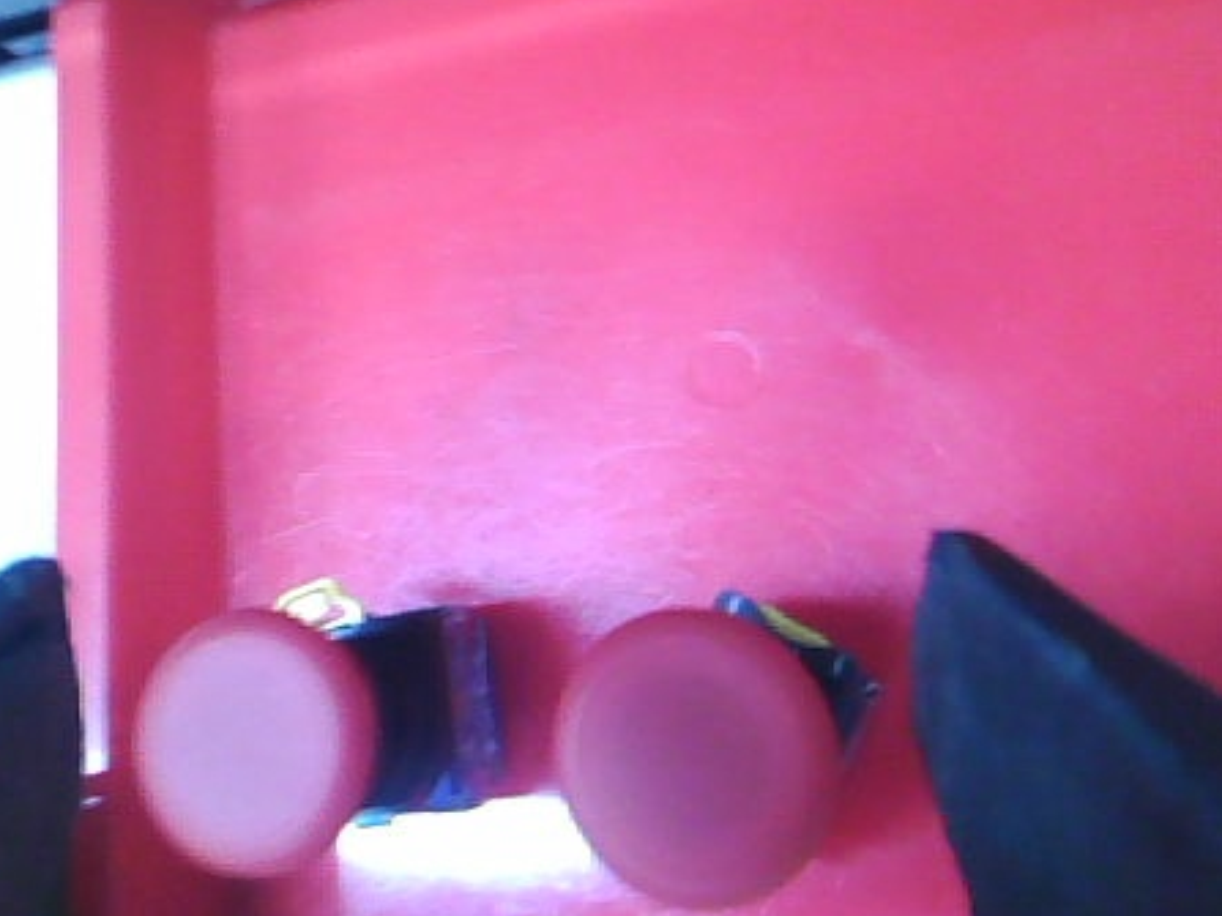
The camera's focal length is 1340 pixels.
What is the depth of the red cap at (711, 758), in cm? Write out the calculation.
Actual size ≈ 3.7 cm
Endpoints: (559, 758), (837, 758)
Size in the image = 837 − 559 = 278 px
Distance from the camera = focal length × actual size / size in the image = 1340 × 3.7 / 278 = 17.8 cm
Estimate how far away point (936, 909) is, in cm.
23.1
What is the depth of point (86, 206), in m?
0.293
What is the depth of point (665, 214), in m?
0.278
